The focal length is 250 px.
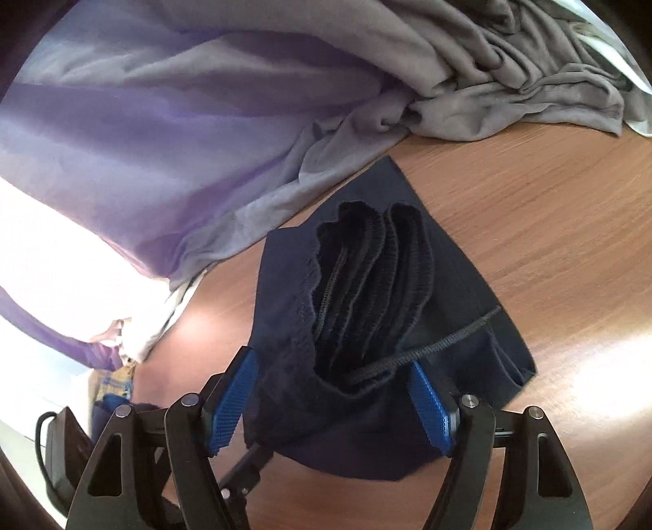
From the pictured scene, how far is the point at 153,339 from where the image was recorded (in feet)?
1.540

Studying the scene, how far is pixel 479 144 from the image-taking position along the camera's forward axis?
0.545ft

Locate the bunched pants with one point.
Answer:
(379,318)

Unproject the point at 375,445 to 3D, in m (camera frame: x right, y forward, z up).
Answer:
(0.026, 0.115, -0.091)

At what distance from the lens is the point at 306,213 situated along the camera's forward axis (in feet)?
0.923

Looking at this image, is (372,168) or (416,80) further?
(372,168)

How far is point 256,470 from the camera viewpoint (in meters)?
0.121

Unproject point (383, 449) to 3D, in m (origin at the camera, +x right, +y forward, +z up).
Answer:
(0.030, 0.111, -0.092)

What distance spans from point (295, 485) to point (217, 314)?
0.245 m

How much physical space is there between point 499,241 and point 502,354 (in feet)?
0.231

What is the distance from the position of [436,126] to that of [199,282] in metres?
0.442

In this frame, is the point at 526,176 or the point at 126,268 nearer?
the point at 526,176

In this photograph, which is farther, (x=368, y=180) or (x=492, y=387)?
(x=368, y=180)

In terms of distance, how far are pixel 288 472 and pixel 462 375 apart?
13.8cm

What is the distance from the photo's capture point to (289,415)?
0.143m

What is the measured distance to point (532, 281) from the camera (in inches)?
4.10

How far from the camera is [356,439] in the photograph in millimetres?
121

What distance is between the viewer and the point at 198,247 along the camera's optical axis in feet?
1.238
